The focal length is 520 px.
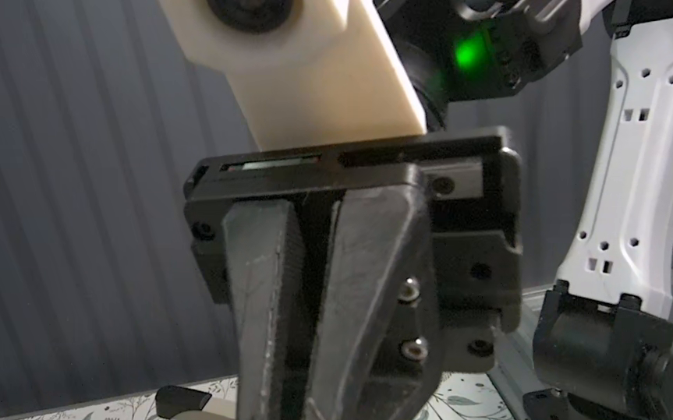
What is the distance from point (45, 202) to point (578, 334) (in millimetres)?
626

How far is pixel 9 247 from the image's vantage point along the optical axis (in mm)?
672

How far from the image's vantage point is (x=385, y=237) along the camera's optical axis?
12.9 centimetres

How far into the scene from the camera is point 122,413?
24.84 inches

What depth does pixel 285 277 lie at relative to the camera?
135 mm

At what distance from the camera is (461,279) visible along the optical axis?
0.17m

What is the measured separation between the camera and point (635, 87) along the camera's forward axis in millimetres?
400

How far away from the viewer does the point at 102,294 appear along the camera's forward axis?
701 millimetres

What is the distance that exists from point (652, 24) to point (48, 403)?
83.7 centimetres

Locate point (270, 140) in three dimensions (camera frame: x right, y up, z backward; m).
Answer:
(-0.022, 0.020, -0.168)

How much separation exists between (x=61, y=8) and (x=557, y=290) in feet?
1.96

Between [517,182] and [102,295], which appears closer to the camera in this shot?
[517,182]

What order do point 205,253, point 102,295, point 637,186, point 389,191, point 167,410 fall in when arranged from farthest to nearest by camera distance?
point 102,295
point 167,410
point 637,186
point 205,253
point 389,191

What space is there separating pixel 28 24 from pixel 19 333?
402 mm

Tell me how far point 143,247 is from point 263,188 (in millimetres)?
592

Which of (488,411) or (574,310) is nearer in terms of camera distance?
(574,310)

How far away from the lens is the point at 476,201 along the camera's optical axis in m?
0.15

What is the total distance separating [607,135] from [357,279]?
34.7 centimetres

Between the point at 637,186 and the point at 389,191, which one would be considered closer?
the point at 389,191

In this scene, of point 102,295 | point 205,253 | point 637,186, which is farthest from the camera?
point 102,295

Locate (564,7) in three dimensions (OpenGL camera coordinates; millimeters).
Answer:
(95, 80, -243)

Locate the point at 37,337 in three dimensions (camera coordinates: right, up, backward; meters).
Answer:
(-0.436, -0.174, -0.709)

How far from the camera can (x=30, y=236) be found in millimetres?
670
